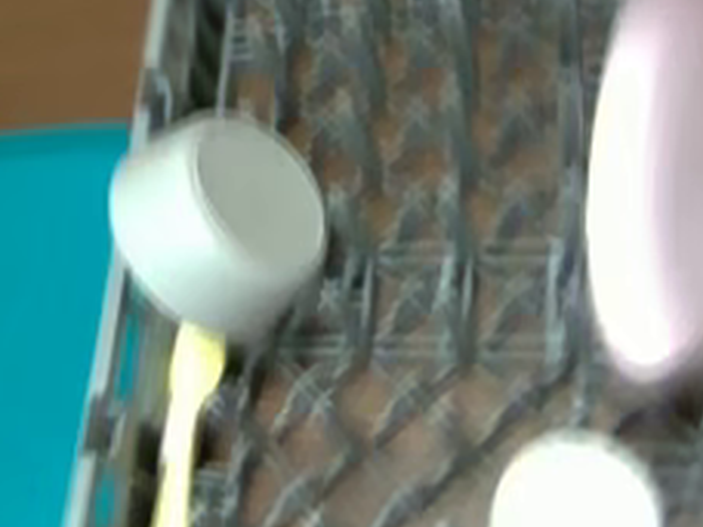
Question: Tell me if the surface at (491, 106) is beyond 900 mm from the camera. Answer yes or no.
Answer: no

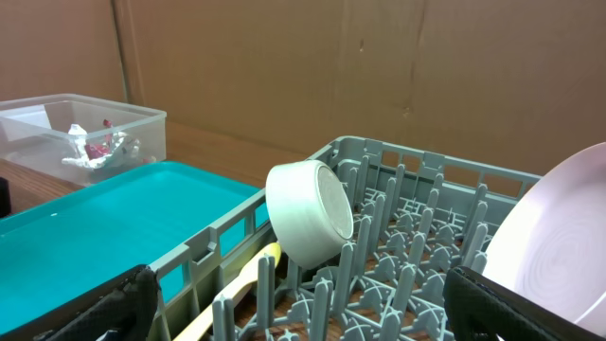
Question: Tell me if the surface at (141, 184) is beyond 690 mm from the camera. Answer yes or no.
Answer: no

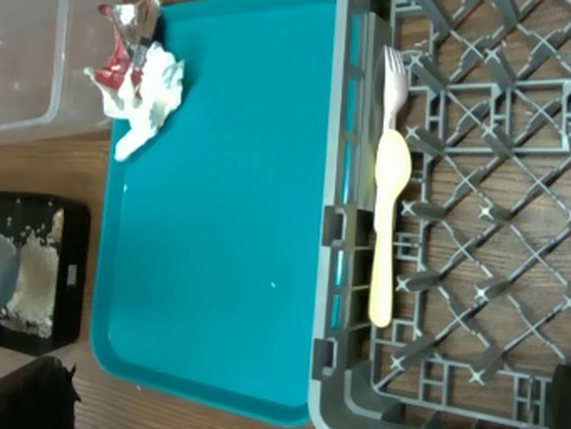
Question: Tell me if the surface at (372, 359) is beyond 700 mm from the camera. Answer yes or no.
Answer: no

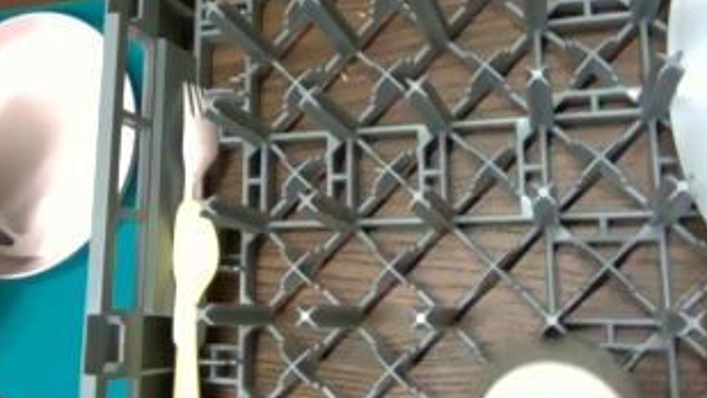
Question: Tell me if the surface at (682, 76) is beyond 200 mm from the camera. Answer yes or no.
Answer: yes

